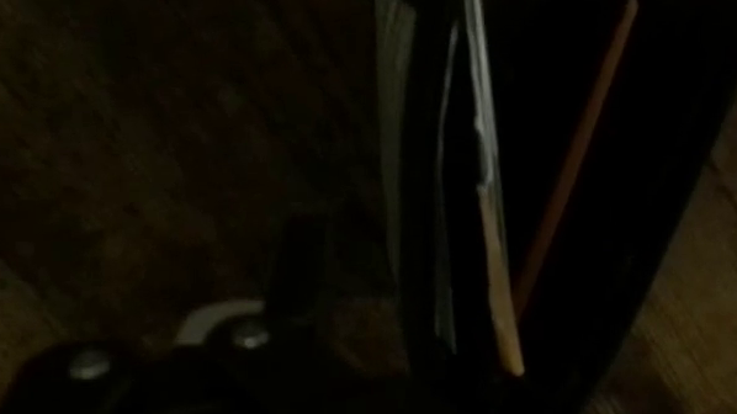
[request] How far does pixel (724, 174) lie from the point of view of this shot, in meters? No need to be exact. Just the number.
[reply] 0.26
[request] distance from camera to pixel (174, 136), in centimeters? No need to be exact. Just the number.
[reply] 27
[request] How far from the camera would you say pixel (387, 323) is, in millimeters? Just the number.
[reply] 285
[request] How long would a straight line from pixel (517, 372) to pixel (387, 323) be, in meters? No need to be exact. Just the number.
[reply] 0.09
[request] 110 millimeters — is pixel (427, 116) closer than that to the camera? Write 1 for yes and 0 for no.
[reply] 0
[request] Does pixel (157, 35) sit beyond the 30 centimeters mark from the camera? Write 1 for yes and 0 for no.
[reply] 0
